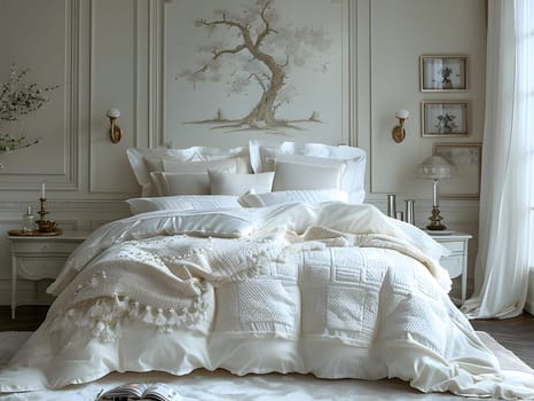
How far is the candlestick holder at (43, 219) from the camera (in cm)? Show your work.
Endpoints: (41, 197), (49, 233)
Physical span ≈ 26.9 cm
Span in pixels = sqrt((49 - 41)^2 + (233 - 197)^2) = 37 px
Focal length ≈ 740 px
Depth = focal length * physical span / span in pixels = 740 * 26.9 / 37 = 538.0 cm
